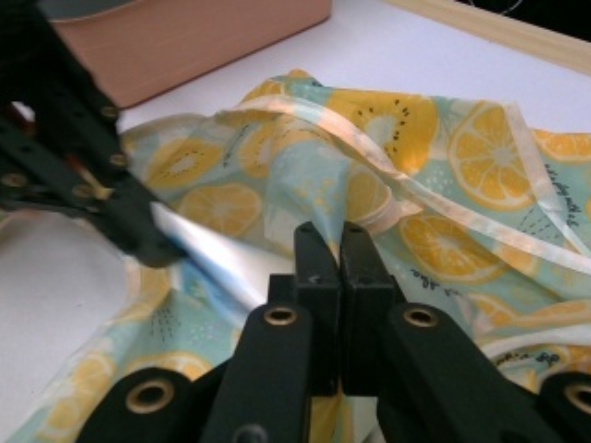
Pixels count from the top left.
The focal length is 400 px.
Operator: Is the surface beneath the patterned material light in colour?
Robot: Yes, the surface beneath the patterned material is light in colour.
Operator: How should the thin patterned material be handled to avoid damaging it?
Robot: Grip gently and avoid tearing
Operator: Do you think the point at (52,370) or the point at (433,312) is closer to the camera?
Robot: The point at (433,312), by the look of it.
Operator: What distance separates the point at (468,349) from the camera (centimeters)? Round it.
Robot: It's roughly 6 cm from the lens.
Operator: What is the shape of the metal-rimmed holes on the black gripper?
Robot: Round
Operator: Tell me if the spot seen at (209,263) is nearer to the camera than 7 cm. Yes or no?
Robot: no
